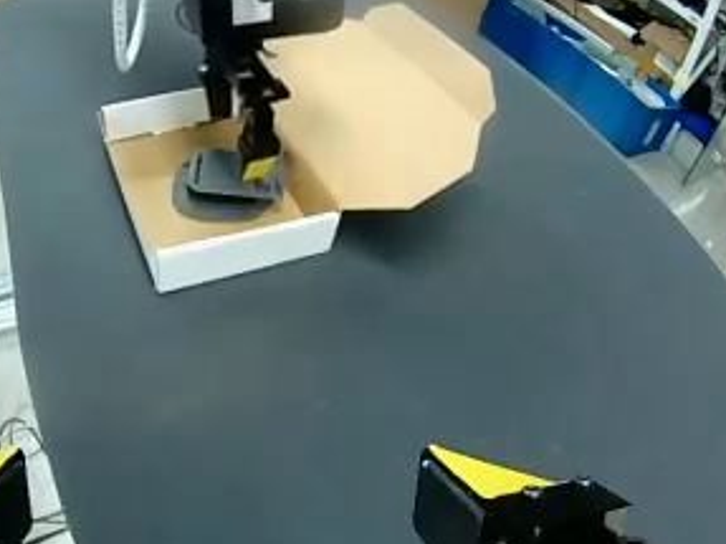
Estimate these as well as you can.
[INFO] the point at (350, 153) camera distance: 0.423 m
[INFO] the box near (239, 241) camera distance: 0.366 m
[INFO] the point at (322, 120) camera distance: 0.445 m
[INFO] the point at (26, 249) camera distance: 0.358 m
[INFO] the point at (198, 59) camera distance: 0.586 m
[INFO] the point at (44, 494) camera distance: 0.854 m
